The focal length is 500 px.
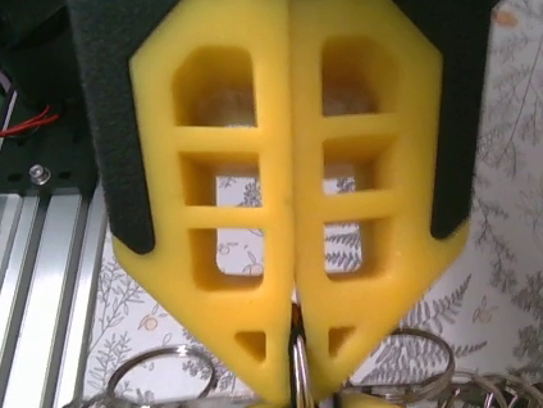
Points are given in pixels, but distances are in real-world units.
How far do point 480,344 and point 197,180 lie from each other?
0.265m

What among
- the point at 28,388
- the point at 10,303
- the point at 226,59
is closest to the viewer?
the point at 226,59

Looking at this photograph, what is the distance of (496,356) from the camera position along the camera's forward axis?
28.0 cm

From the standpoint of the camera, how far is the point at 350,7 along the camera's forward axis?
6.1 cm

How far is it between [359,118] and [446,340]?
25.8 cm

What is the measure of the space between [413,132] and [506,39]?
0.408m

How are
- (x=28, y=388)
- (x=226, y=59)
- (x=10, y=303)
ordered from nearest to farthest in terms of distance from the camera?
1. (x=226, y=59)
2. (x=28, y=388)
3. (x=10, y=303)

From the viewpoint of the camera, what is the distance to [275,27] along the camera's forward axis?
6.1 cm

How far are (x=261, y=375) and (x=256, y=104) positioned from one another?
4.1cm

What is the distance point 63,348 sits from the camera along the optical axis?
12.06 inches

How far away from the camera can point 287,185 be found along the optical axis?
0.221 feet

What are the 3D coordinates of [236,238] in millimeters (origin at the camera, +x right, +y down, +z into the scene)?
(-23, 23, 333)

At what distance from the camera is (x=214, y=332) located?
0.075m

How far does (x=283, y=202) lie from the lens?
6.8 cm

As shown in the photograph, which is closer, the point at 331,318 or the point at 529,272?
the point at 331,318

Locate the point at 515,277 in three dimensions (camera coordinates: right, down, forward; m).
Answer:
(0.154, 0.046, 0.303)

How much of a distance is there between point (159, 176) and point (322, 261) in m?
0.025

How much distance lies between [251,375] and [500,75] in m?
0.385

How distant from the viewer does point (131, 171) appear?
0.221 ft

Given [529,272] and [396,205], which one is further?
[529,272]

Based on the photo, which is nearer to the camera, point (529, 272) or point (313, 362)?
point (313, 362)

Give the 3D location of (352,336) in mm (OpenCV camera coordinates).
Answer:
(13, 21, 76)

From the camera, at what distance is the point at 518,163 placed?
0.346 meters
